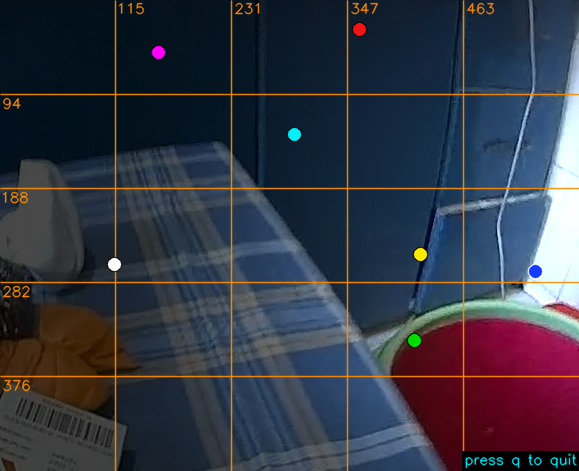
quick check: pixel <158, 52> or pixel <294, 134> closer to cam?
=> pixel <158, 52>
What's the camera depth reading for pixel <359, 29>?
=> about 30 inches
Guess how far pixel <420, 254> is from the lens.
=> about 42 inches
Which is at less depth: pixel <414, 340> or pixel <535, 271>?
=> pixel <414, 340>
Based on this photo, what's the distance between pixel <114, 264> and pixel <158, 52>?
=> about 16 inches
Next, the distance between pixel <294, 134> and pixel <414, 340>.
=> about 18 inches
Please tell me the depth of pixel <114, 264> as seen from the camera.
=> about 12 inches
